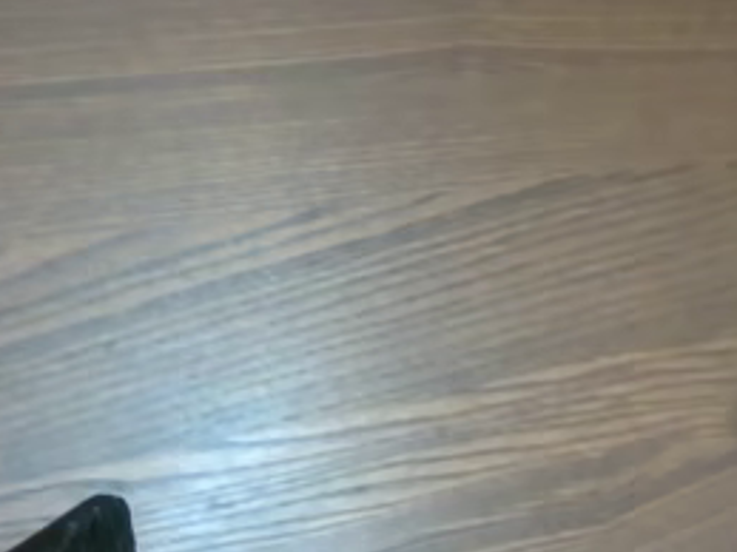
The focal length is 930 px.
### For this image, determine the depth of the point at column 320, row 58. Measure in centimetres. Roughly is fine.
57

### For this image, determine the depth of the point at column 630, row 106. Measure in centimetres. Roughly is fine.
63

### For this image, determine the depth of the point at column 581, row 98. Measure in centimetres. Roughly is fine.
62

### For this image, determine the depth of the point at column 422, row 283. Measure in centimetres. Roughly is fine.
54

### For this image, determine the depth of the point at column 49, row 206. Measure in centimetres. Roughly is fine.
50

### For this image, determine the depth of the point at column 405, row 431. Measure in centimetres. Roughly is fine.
51

